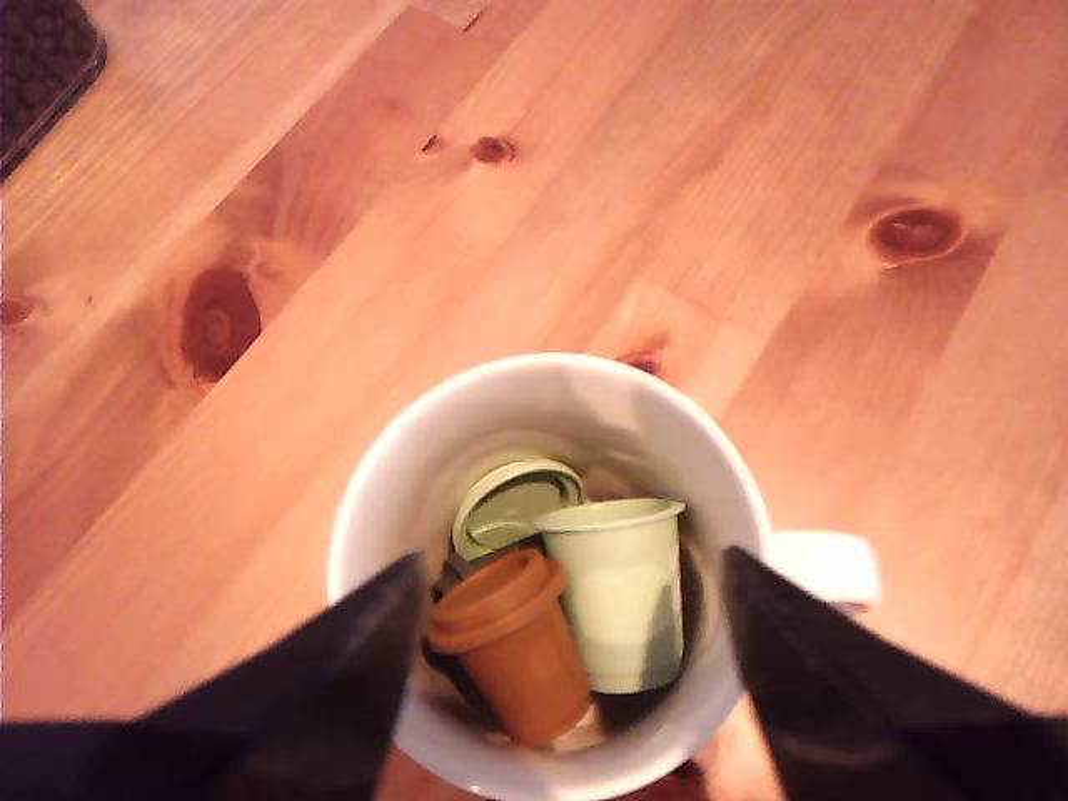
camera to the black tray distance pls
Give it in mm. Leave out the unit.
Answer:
268
